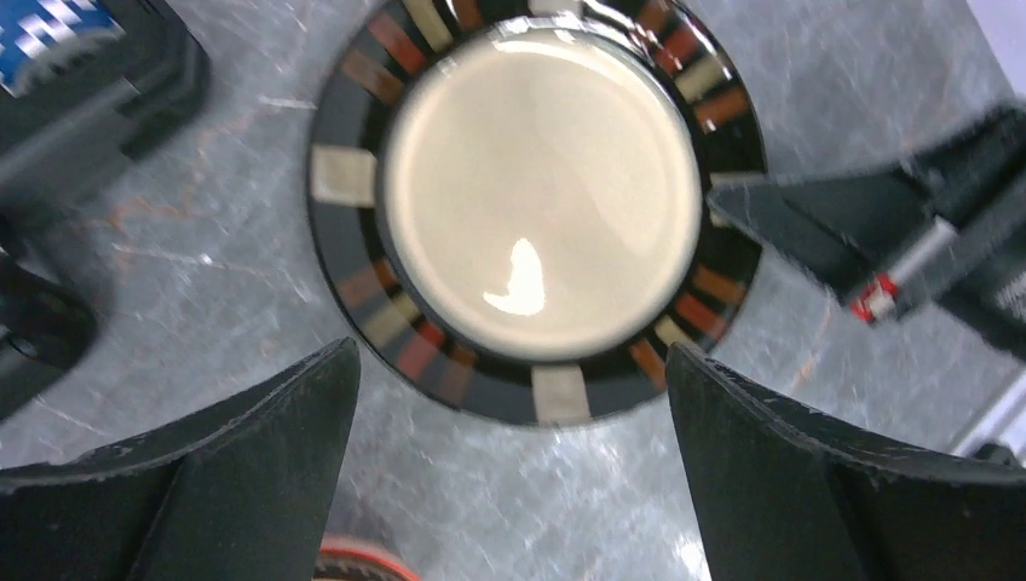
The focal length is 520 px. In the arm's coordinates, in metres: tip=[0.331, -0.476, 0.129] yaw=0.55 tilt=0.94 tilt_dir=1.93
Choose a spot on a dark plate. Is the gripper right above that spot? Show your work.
Dark plate: at (476, 380)
Going straight down, the gripper lands at: (464, 338)
Gap right in the image ≈ 0.004 m
Gap up in the image ≈ -0.019 m
Image right, in the arm's axes = (cos(yaw), sin(yaw)) = (cos(0.55), sin(0.55)) = (0.853, 0.523)
Image up, in the arm's axes = (-sin(yaw), cos(yaw)) = (-0.523, 0.853)
Move = gap right · image right + gap up · image up = 0.004 · (0.853, 0.523) + (-0.019) · (-0.523, 0.853) = (0.013, -0.014) m
New position = tip + move = (0.331, -0.476) + (0.013, -0.014) = (0.344, -0.490) m
Distance to move = √(0.013² + (-0.014)²) = 0.019 m
Lined up (within 0.02 m)? 0.019 < 0.02, so yes
